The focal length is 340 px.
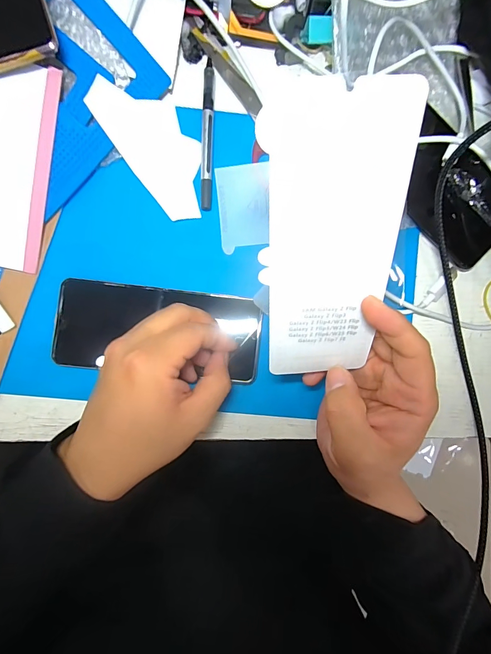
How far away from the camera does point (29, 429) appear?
288 mm

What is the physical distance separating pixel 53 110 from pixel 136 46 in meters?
0.08

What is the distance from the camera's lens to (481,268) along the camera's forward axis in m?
0.29

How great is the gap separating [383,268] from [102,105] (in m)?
0.25

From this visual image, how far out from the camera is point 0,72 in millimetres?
247

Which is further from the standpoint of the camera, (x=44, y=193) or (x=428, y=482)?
(x=428, y=482)

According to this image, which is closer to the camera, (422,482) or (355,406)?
(355,406)

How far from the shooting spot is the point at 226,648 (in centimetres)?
31.6

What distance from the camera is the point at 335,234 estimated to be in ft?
0.57

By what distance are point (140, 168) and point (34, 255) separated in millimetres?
111

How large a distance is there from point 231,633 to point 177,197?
412 millimetres

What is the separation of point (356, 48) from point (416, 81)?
172 mm

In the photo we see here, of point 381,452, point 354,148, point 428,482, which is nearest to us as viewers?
point 354,148

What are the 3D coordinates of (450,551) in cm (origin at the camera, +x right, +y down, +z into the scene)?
(18.0, 19.8, 28.5)

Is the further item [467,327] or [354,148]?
[467,327]

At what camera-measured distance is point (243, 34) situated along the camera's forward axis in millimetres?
292

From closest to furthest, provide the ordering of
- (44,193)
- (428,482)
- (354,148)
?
(354,148) → (44,193) → (428,482)

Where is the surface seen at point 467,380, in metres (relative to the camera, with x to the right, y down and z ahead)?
(0.192, 0.046, 0.285)

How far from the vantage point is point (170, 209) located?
28.6 centimetres

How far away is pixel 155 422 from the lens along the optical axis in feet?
0.69

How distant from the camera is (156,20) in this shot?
0.29m

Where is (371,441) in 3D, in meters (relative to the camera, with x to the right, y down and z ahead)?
(0.075, 0.068, 0.196)

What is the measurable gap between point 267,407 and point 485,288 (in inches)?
8.49
